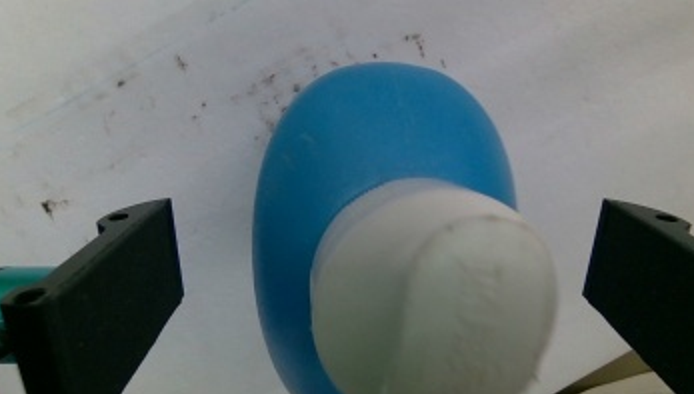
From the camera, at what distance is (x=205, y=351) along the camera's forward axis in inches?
9.77

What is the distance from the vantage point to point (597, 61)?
24.9cm

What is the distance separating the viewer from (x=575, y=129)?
25.4cm

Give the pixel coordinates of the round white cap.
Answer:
(435, 301)

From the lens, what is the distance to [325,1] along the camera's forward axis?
0.739 ft

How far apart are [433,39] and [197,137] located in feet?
0.45

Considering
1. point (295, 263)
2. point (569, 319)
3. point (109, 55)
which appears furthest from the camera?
point (569, 319)

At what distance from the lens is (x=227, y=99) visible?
0.745 feet

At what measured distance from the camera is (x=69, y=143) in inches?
8.70

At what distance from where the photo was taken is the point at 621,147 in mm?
260

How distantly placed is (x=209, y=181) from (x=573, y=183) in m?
0.21

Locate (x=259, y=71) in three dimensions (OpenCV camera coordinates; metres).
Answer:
(-0.046, -0.065, 0.227)

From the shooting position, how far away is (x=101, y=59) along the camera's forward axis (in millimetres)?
217

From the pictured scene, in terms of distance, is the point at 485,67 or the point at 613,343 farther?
the point at 613,343

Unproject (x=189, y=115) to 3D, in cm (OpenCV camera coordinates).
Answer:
(-8.2, -4.3, 22.6)

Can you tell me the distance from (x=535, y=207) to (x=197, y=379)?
224 millimetres

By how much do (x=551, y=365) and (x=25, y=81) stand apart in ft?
1.12

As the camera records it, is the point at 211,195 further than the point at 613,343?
No
